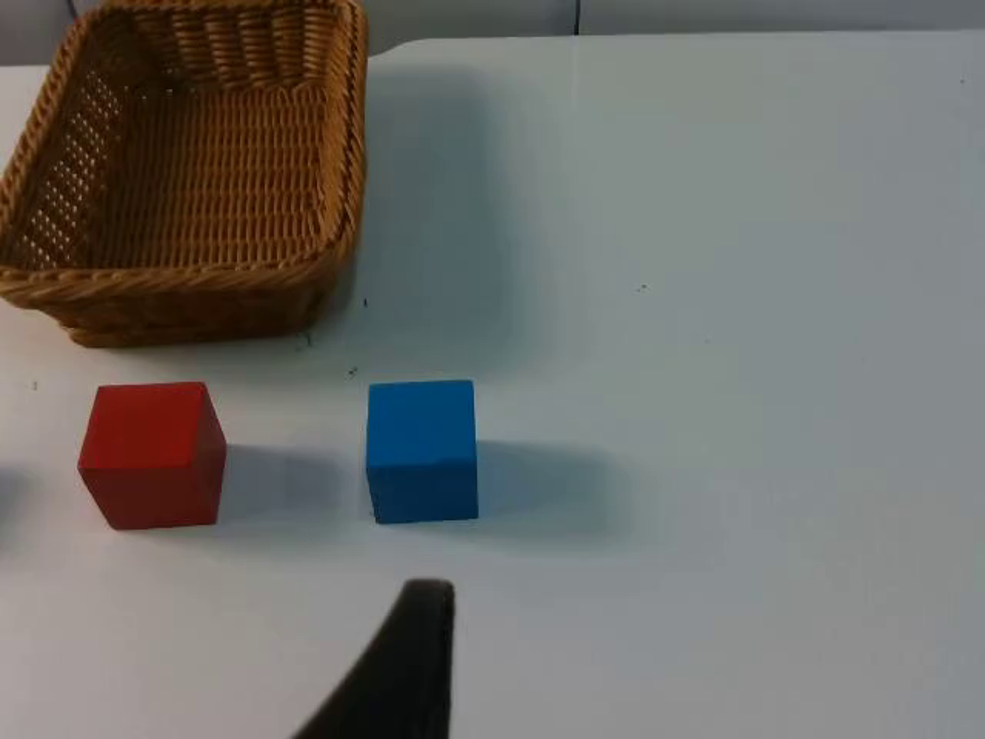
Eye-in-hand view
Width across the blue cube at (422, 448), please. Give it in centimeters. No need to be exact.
5
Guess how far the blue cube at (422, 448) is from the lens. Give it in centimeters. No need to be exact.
42
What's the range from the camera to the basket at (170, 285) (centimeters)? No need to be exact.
47
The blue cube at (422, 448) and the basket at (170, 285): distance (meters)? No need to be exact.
0.16
